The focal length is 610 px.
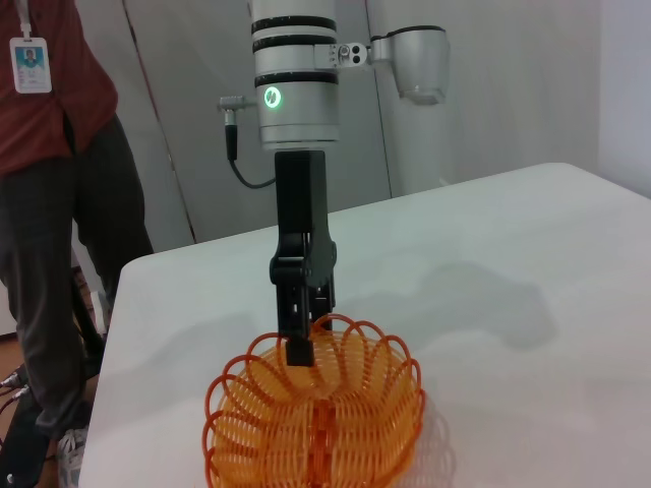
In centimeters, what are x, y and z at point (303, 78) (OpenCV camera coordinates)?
(-1.8, -10.4, 38.5)

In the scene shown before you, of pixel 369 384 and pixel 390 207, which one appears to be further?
pixel 390 207

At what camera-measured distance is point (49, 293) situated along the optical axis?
1.33m

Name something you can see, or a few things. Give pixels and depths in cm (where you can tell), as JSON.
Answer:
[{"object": "red shirt", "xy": [51, 127], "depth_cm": 120.9}, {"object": "basket", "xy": [317, 419]}]

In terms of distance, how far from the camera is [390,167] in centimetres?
204.8

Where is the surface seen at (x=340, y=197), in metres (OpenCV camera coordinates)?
(0.027, -0.162, 2.067)

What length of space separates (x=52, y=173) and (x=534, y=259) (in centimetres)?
99.2

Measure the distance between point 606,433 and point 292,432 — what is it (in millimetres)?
206

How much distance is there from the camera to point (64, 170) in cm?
126.3

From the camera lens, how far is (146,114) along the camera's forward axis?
1.82 meters

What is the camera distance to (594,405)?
43.1 centimetres

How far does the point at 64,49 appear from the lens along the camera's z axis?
1.20 meters

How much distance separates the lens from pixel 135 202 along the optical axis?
143.7 cm

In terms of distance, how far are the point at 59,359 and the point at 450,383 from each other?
1181mm

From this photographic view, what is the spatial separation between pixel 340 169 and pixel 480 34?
91.3 cm

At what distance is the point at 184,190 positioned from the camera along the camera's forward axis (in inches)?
76.27

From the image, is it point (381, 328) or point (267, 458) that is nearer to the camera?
point (267, 458)

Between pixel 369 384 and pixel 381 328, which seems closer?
pixel 369 384
